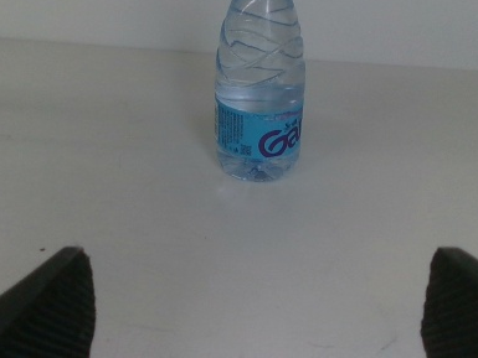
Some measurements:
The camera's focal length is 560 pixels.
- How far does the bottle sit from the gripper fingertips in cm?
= 27.2
